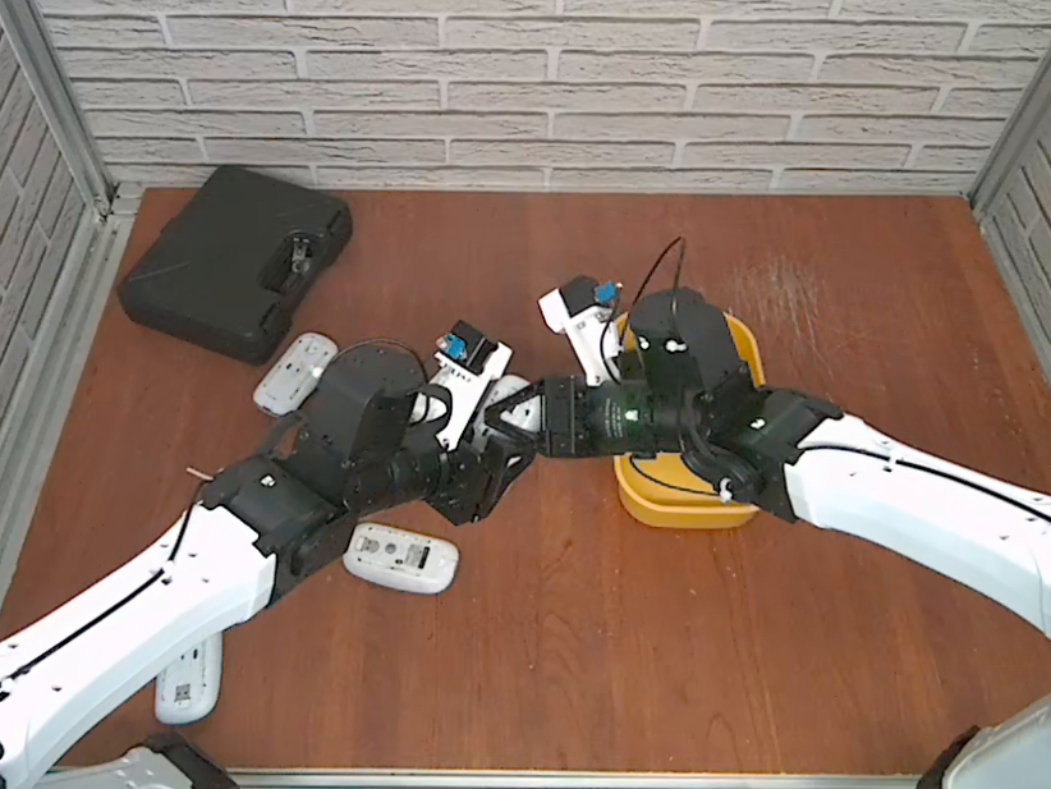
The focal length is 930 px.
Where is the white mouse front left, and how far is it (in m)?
(191, 693), 0.815 m
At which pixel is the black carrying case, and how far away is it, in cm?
(225, 273), 107.0 cm
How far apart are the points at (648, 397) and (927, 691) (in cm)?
42.4
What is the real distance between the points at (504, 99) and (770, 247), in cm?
38.7
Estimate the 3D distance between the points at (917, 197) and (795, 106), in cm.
23.3
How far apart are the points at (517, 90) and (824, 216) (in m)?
0.440
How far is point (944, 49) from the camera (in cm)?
110.0
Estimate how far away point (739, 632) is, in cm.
87.7
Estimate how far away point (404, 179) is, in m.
1.261
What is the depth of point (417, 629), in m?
0.876
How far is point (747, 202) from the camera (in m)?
1.236
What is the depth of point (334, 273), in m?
1.143
